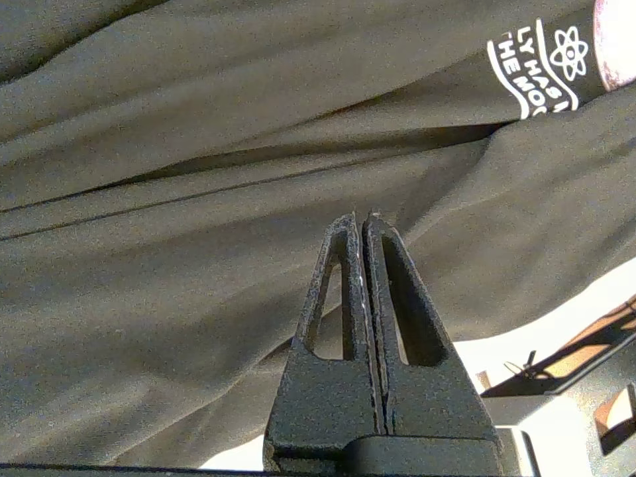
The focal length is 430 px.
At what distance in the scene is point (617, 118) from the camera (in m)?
0.215

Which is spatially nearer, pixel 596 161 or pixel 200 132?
pixel 200 132

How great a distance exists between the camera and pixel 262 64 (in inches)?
5.71

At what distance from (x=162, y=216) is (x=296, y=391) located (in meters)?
0.085

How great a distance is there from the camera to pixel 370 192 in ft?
0.560

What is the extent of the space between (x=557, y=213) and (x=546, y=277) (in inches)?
1.32

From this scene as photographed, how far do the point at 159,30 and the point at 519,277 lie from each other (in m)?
0.188

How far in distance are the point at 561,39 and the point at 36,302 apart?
23.5 centimetres

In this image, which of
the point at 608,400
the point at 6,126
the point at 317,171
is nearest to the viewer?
the point at 6,126

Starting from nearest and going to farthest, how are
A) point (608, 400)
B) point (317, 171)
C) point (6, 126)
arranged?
point (6, 126)
point (317, 171)
point (608, 400)

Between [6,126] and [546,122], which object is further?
[546,122]

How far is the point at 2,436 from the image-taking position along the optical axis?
4.95 inches

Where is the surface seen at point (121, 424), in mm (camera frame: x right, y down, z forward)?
(-65, 62, 141)

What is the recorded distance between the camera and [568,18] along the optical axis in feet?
0.644

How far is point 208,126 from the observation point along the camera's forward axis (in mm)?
143

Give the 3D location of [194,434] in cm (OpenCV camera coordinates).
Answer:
(-5.0, 7.9, 17.1)

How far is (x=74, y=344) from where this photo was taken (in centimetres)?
13.3

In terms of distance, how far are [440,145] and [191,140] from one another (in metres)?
0.104

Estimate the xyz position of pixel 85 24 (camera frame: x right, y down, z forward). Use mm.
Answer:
(-65, -60, 120)

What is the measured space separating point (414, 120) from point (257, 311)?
96 mm

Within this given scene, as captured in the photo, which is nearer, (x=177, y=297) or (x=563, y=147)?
(x=177, y=297)

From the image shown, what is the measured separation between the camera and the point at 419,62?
0.556ft

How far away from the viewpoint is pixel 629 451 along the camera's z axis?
414 mm
